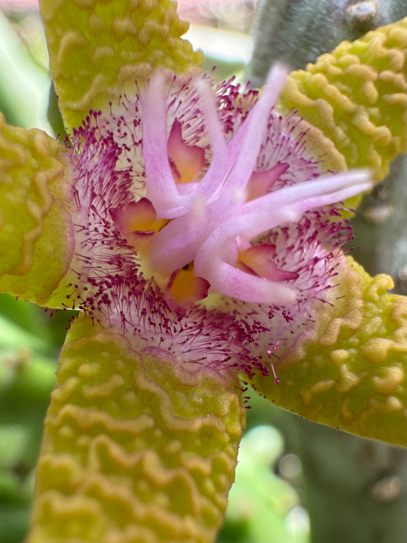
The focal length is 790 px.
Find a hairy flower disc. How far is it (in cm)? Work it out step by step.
Position in the image: (203, 220)
Opposite edges: (123, 96), (284, 340)
Size in the image = sqrt((284 - 123)**2 + (340 - 96)**2) = 292 px
Real size ~ 1.1 cm
Distance = focal length * real size / size in the image = 790 * 1.1 / 292 = 3.0 cm
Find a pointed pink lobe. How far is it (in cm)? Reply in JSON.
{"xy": [183, 156], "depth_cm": 3.2}
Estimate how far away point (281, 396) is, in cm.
3.1
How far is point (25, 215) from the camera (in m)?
0.027
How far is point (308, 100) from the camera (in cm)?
3.5
